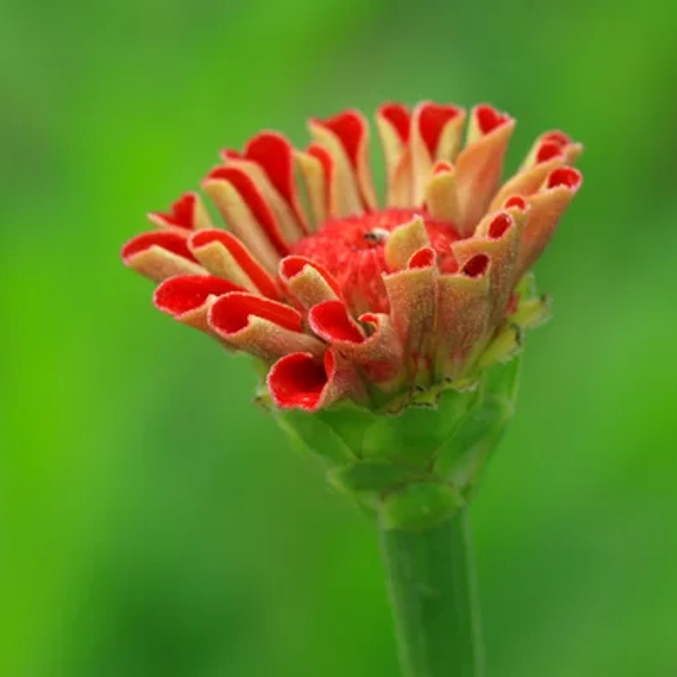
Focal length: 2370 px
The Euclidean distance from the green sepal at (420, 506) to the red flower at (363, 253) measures twenty-one millimetres.
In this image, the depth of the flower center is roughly one hundred ninety-one millimetres.
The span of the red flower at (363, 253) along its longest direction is thirty-four millimetres.
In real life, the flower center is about fourteen millimetres long.
